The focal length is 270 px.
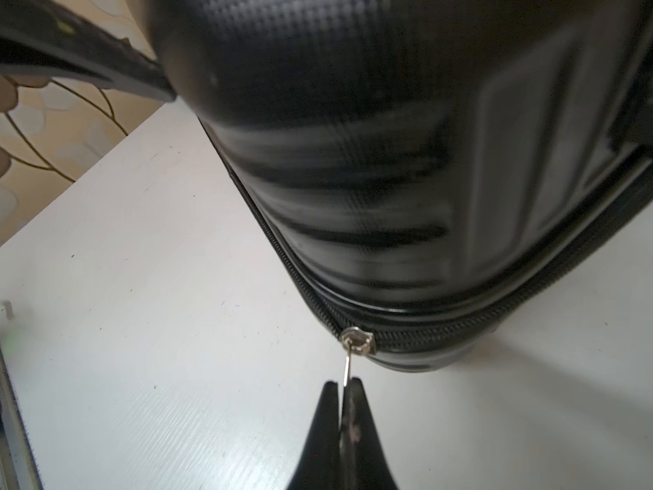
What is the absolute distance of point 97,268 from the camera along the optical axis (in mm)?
361

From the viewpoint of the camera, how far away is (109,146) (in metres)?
0.63

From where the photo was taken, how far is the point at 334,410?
82 millimetres

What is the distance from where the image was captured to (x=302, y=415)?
0.20 metres

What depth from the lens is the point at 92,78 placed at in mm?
101

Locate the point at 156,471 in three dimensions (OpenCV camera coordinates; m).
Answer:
(-0.126, 0.158, 0.209)

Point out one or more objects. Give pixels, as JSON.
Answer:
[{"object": "zipper slider", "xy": [356, 340]}, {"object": "zipper track", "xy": [461, 328]}]

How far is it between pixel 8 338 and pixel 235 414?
1.124 ft

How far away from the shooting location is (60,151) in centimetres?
57.5

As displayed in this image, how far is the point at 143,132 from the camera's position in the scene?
0.55 metres

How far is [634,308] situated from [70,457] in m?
0.43

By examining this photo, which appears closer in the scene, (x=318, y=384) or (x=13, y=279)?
(x=318, y=384)

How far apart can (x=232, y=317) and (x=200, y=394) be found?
0.06 meters

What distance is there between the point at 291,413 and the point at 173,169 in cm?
39.4

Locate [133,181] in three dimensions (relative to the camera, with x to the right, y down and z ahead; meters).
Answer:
(-0.316, -0.097, 0.457)

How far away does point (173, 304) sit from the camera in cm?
29.0

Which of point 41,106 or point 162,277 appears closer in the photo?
point 162,277
